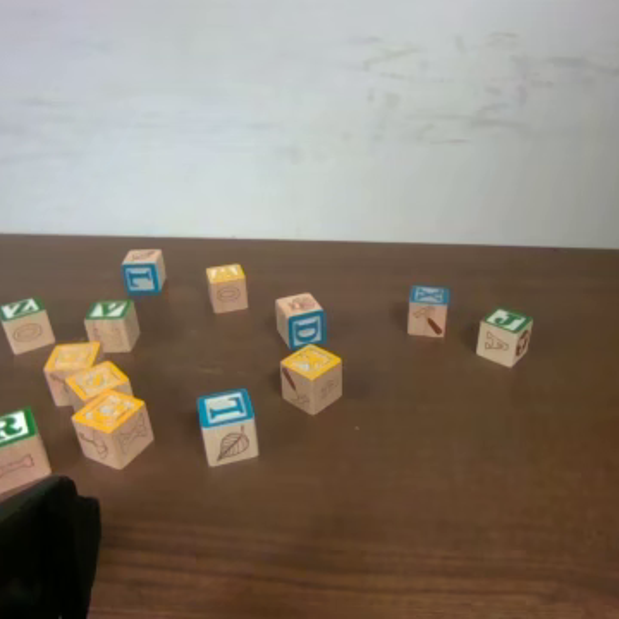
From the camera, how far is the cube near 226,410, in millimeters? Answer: around 330 mm
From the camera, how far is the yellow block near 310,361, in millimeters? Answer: around 372 mm
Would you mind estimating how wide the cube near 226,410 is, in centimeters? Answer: around 3.0 cm
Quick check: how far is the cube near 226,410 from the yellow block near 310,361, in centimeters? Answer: around 6.7 cm
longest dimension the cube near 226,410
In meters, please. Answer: around 0.042 m
